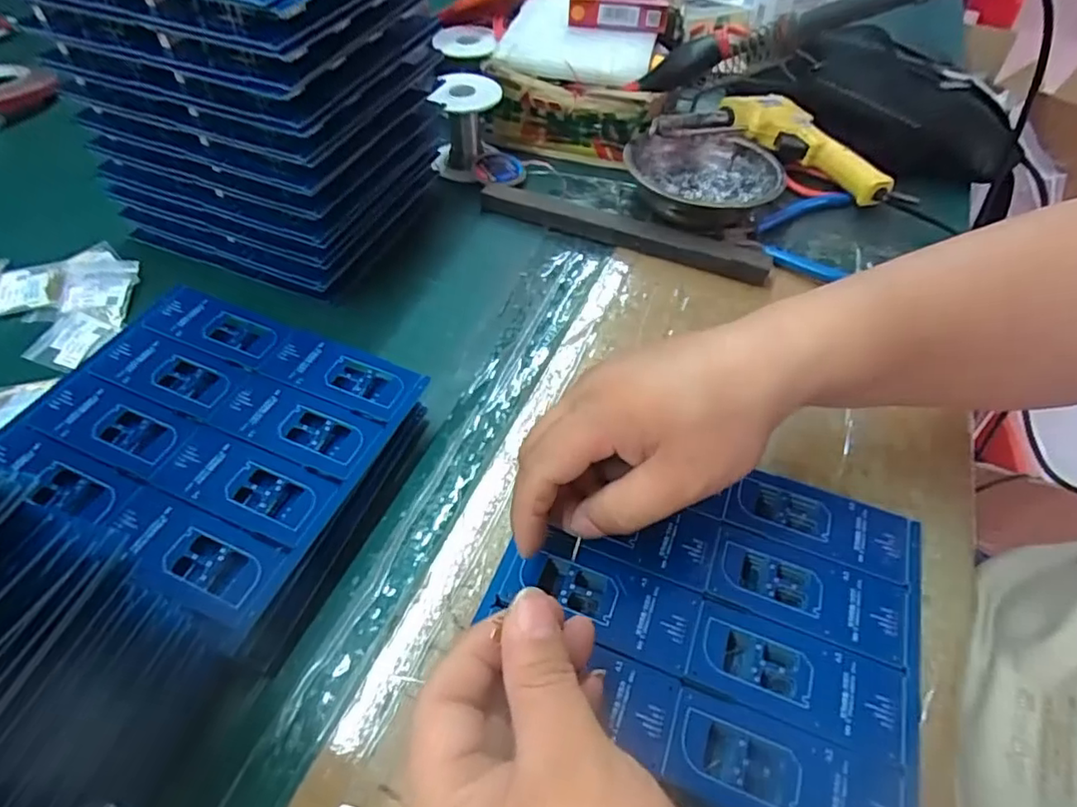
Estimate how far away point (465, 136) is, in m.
0.501
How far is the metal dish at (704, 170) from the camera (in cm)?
51.1
